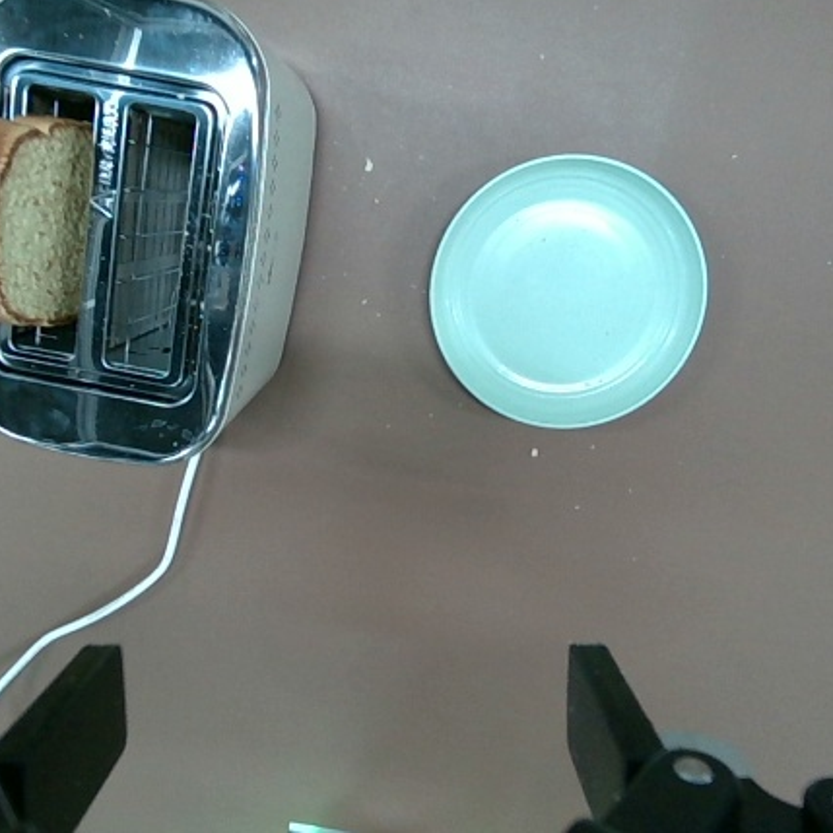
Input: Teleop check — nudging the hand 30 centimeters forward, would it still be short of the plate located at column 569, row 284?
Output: Yes.
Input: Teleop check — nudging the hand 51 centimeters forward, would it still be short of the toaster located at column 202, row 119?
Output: No.
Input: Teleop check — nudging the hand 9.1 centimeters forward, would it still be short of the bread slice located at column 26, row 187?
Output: Yes.
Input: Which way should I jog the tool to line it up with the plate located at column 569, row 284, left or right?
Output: That's right.
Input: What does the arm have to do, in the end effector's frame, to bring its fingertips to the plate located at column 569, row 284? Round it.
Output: The hand-frame displacement from the fingertips to the plate located at column 569, row 284 is 0.14 meters right, 0.09 meters up and 0.40 meters forward.
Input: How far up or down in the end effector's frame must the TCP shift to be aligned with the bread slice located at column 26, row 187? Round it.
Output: Shift 0.13 meters up.
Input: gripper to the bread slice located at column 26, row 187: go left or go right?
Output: Confirmed: left.
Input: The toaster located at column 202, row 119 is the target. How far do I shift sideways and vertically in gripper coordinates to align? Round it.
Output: It's 0.09 meters left and 0.17 meters up in the gripper's frame.
